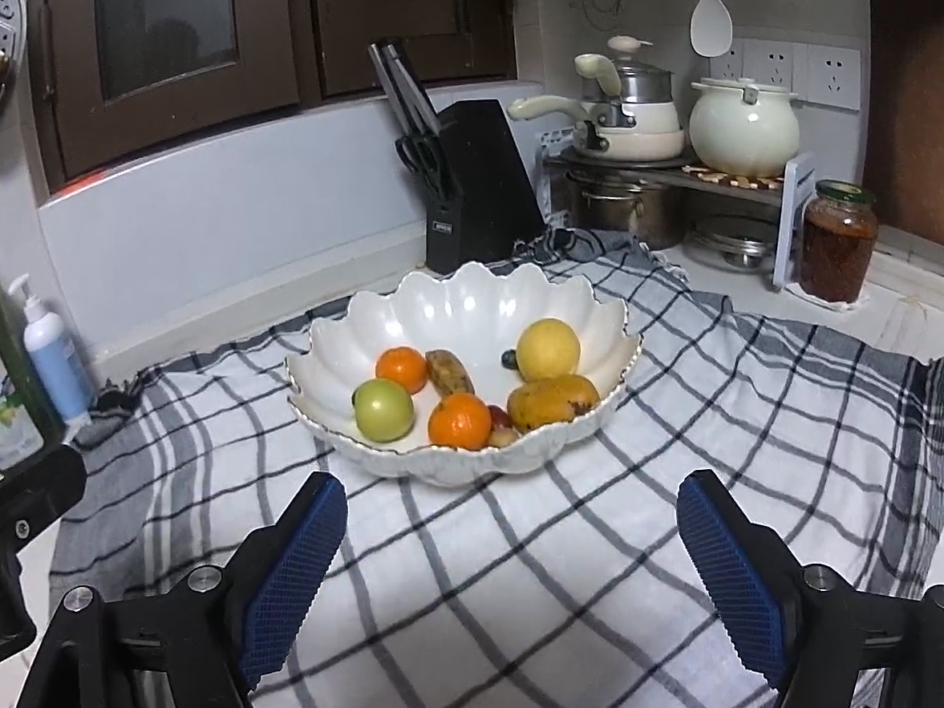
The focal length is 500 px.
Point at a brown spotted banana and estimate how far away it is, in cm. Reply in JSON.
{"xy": [450, 373], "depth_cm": 40.6}
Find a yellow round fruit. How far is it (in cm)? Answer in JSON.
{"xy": [548, 349], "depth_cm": 39.8}
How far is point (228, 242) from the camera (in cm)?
54.2
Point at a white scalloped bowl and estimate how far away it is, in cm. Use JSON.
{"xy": [472, 295], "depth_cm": 50.8}
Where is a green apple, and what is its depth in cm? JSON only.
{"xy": [384, 409], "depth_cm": 35.6}
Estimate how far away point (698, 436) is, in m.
0.36
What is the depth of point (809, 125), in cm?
58.5
